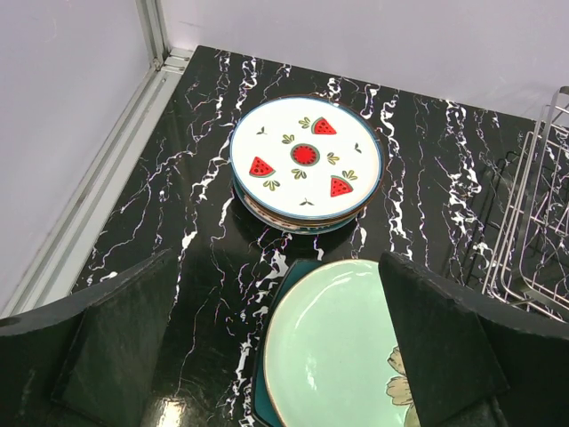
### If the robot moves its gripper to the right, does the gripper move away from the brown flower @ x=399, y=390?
No

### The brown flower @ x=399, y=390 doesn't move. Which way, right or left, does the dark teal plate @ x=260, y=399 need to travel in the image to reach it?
Right

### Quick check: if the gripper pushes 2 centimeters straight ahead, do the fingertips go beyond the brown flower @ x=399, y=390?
Yes

